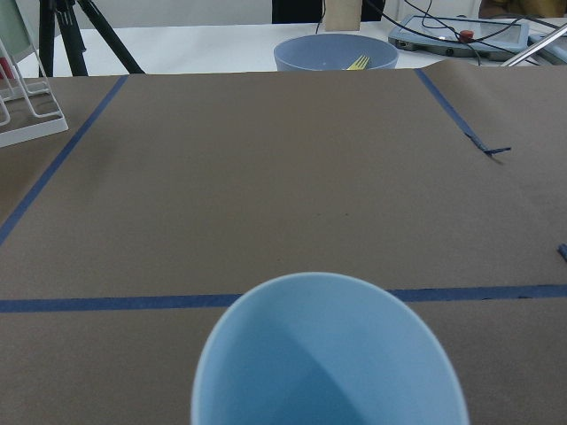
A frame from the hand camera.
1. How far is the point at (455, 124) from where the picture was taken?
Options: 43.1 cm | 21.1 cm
43.1 cm
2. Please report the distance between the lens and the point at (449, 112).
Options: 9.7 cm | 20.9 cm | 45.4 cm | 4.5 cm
45.4 cm
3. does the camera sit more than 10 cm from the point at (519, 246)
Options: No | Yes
Yes
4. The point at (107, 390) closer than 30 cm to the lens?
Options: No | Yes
Yes
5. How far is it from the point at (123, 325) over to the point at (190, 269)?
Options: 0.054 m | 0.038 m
0.054 m
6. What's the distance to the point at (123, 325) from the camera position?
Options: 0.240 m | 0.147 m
0.240 m
